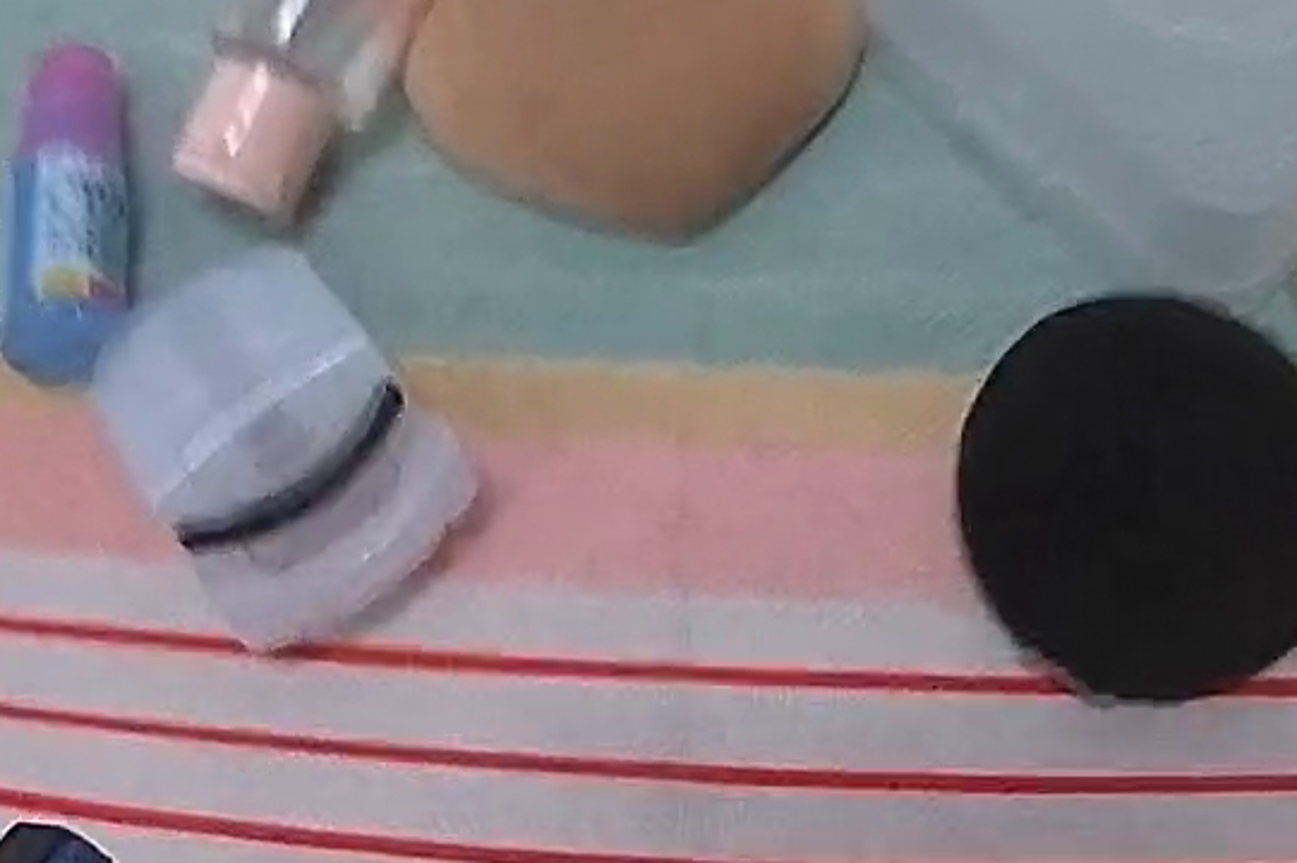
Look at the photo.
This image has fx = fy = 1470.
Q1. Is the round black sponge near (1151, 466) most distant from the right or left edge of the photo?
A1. left

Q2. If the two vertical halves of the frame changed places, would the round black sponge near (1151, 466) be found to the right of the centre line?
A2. no

